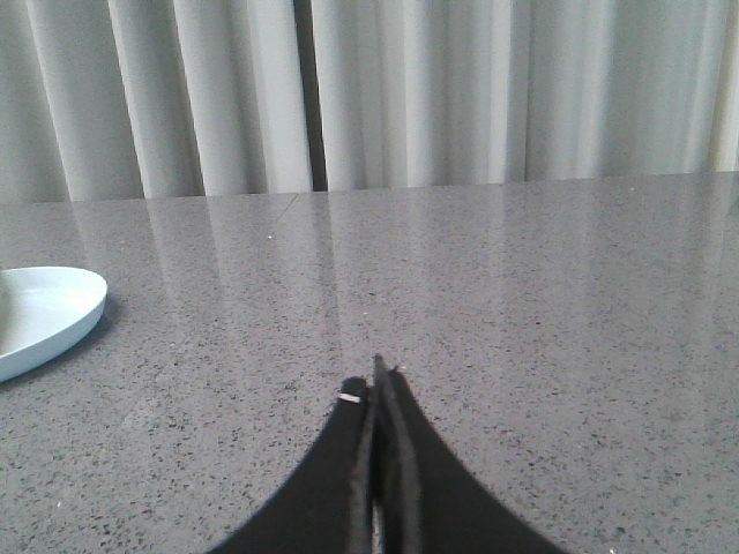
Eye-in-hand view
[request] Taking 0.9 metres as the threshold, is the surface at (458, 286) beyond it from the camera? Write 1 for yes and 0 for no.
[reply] 0
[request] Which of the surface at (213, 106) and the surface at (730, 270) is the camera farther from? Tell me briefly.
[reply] I'd go with the surface at (213, 106).
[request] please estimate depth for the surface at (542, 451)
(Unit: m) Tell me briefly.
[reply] Looks like 0.260 metres.
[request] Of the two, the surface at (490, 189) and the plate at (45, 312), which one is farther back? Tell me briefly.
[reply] The surface at (490, 189), by depth.
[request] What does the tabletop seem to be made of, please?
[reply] Speckled stone, possibly granite
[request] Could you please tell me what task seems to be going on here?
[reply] A gripper appears to be positioned over a table, perhaps to handle something on the plate at the left.
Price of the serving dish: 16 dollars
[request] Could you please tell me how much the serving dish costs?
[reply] 16 dollars
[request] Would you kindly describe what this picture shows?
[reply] A dark gripper reaches over a speckled grey surface, with part of a pale plate at the left edge and light vertical folds like a curtain behind.
